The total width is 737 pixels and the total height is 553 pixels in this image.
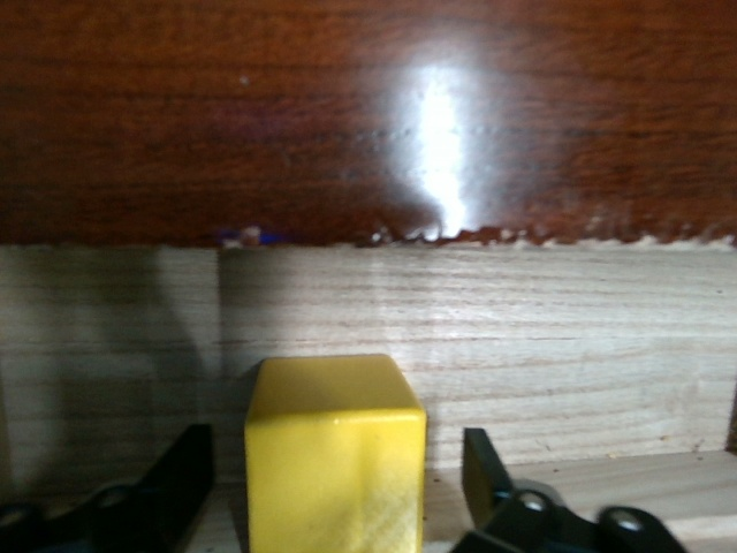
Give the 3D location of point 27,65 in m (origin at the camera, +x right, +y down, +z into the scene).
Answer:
(-0.050, -0.031, 0.064)

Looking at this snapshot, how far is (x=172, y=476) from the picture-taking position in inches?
4.70

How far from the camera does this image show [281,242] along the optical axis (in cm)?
7.1

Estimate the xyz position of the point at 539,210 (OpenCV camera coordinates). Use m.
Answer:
(0.029, -0.012, 0.077)

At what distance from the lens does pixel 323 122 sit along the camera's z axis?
0.231 ft

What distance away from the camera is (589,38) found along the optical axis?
0.07m

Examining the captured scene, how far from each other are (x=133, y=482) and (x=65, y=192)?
0.434 feet

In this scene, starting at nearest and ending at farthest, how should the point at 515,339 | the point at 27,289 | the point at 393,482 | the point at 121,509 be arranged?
the point at 121,509
the point at 393,482
the point at 27,289
the point at 515,339

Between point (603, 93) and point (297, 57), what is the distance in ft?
0.17

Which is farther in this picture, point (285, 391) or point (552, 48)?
point (285, 391)

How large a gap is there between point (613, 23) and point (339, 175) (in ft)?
0.17

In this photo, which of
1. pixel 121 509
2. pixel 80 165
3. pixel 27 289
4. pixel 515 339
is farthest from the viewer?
pixel 515 339

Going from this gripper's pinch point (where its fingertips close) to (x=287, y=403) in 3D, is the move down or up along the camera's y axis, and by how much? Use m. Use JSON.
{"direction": "up", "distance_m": 0.024}

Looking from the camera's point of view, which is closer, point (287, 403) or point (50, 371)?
point (287, 403)

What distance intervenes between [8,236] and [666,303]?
0.22 metres

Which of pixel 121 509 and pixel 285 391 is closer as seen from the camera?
pixel 121 509

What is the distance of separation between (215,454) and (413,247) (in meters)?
0.13

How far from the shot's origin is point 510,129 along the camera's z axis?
0.07 m

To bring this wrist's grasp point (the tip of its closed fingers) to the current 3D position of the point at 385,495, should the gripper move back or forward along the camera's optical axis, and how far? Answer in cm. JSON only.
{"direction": "back", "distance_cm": 3.8}

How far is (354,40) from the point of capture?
0.07m

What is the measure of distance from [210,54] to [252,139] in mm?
14

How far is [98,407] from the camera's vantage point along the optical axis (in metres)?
0.16

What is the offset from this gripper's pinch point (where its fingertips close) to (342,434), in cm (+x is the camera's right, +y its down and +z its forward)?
(0.3, -1.7, -4.3)

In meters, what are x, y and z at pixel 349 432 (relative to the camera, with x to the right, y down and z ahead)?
(-0.006, 0.042, 0.121)

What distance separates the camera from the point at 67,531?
10.2cm

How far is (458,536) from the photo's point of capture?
147 millimetres

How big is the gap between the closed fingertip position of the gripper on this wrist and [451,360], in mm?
52
